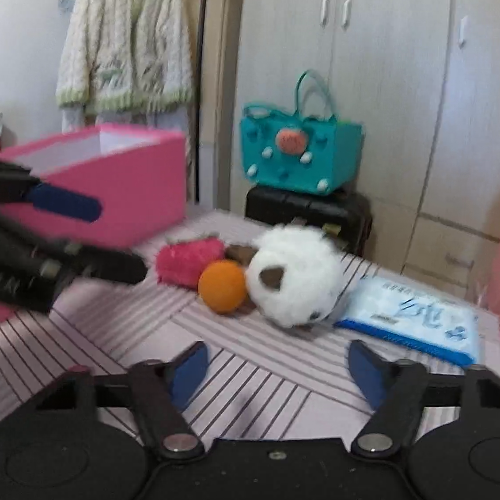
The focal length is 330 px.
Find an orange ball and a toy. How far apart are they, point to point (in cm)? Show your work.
Orange ball: pixel (222, 282), depth ≈ 25.8 cm
Toy: pixel (181, 264), depth ≈ 27.8 cm
Difference in the image plane ≈ 4.3 cm
Depth difference = 27.8 − 25.8 = 2.0 cm
Distance = √(difference in the image plane² + depth difference²) = √(4.3² + 2.0²) = 4.7 cm
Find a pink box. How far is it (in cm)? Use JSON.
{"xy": [131, 168], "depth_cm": 30.6}
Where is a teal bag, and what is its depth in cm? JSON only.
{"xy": [296, 152], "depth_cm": 85.2}
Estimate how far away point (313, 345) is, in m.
0.253
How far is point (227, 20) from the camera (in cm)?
104.2
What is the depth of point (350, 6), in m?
0.746
